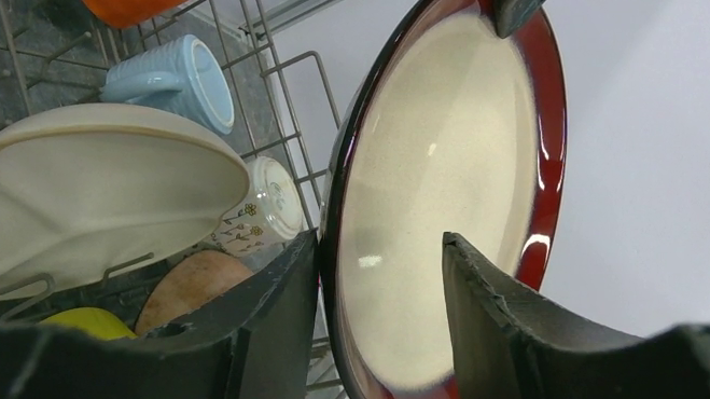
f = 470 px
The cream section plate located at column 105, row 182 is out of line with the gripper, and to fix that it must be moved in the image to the right.
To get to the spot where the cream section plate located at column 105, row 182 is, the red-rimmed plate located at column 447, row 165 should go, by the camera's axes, 18.9 cm to the left, 0.7 cm down and 5.6 cm forward.
